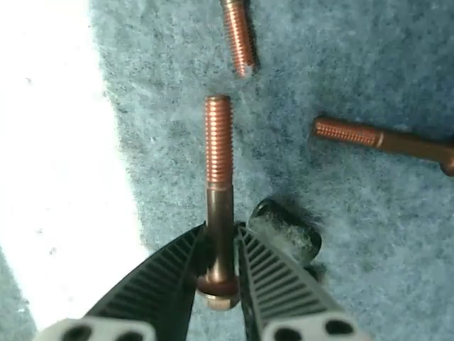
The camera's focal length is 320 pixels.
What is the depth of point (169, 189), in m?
0.167
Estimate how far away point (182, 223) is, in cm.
17.4
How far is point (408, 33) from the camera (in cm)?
13.3
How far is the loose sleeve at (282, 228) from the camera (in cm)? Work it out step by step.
Actual size ≈ 3.9 cm
Opposite edges: (254, 208), (317, 253)
Size in the image = √((317 - 254)² + (253 - 208)²) = 77 px
Depth = focal length · actual size / size in the image = 320 · 3.9 / 77 = 16.2 cm
